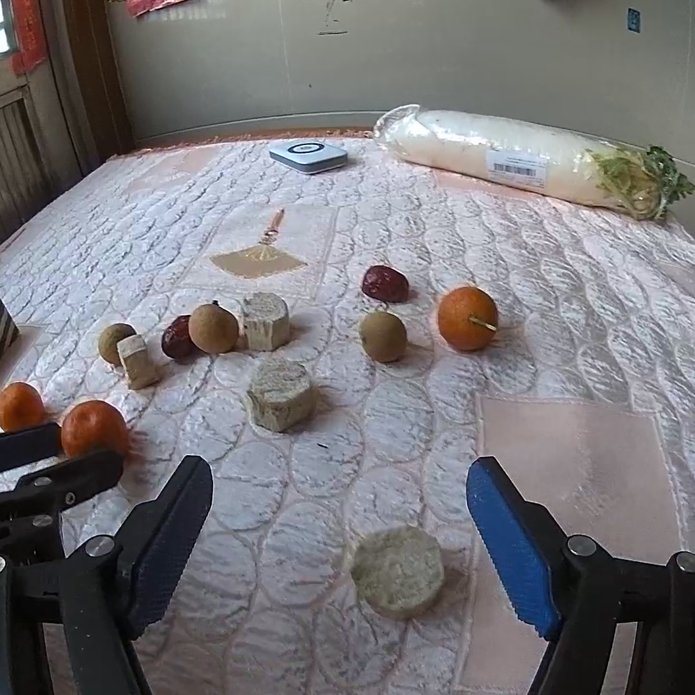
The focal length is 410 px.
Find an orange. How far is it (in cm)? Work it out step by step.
Pixel: (466, 313)
Opposite edges: (467, 286), (467, 351)
Apparent size = 351 - 286 = 65 px
Physical size ≈ 3.3 cm
Distance from the camera = focal length * physical size / apparent size = 410 * 3.3 / 65 = 20.8 cm
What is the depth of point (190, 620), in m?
0.121
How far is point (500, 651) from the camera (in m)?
0.105
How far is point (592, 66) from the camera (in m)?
0.474
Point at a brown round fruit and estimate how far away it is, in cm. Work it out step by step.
Pixel: (382, 333)
Opposite edges: (383, 311), (383, 362)
Apparent size = 362 - 311 = 51 px
Physical size ≈ 2.5 cm
Distance from the camera = focal length * physical size / apparent size = 410 * 2.5 / 51 = 20.1 cm
